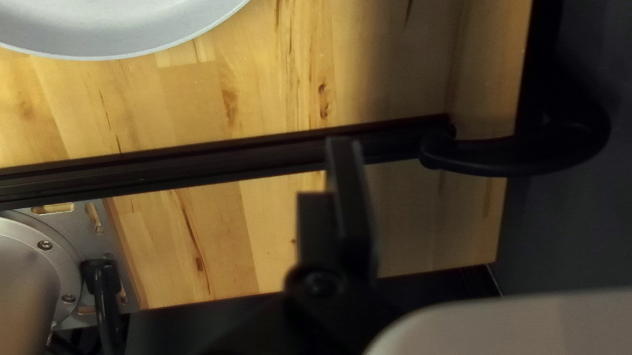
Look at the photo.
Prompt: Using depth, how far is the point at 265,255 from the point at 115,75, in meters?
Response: 0.180 meters

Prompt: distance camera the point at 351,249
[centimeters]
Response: 10.8 centimeters

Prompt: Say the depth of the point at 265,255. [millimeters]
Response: 474 millimeters

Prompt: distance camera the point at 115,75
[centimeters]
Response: 36.9 centimeters

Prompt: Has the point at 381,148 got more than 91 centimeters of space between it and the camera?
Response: no

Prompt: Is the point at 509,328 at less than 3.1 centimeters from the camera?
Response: no

